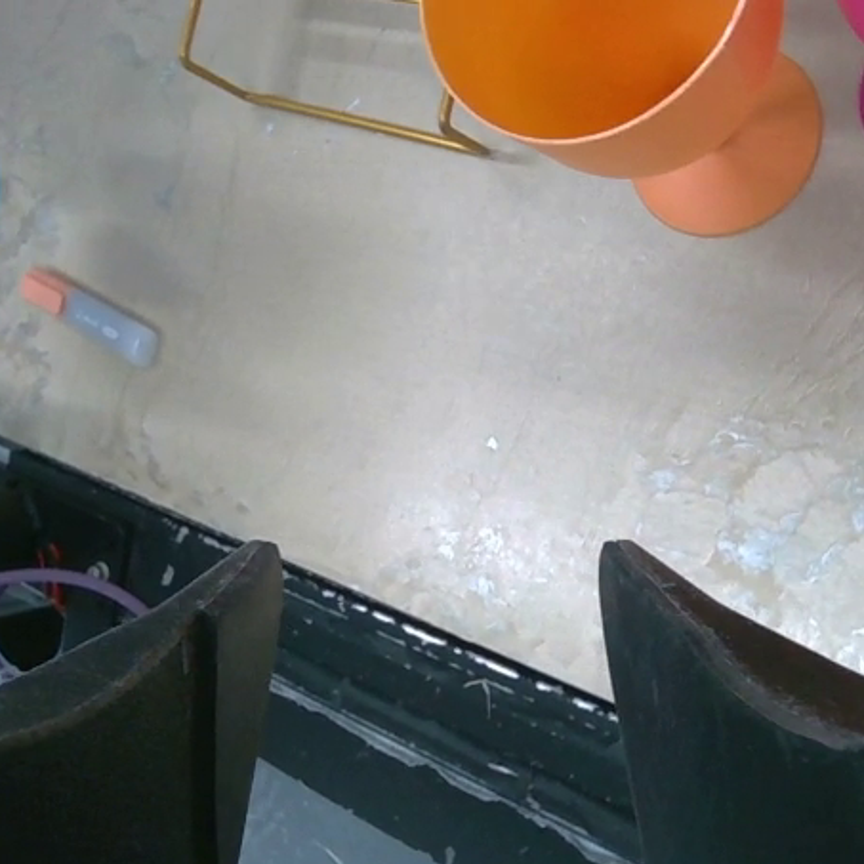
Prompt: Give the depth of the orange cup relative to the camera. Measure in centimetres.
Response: I'd estimate 19.6 cm.

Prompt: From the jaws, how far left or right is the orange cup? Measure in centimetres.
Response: From here, 5.6 cm right.

